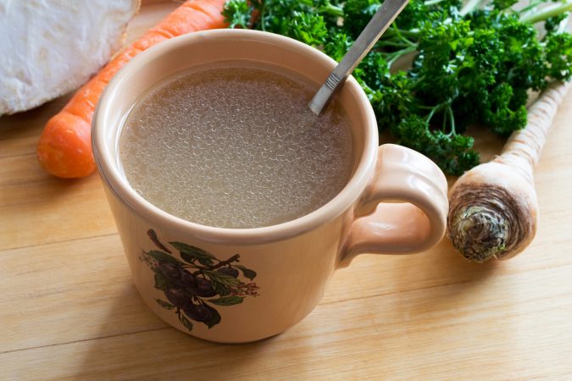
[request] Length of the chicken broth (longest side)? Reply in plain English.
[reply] About 0.076 meters.
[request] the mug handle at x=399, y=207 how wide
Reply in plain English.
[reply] Just about 0.028 meters.
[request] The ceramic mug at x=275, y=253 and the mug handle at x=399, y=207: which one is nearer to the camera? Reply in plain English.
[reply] The ceramic mug is in front.
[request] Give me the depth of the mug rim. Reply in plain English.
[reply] The mug rim sits about 0.297 meters away.
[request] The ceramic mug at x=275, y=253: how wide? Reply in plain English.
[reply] 0.108 meters
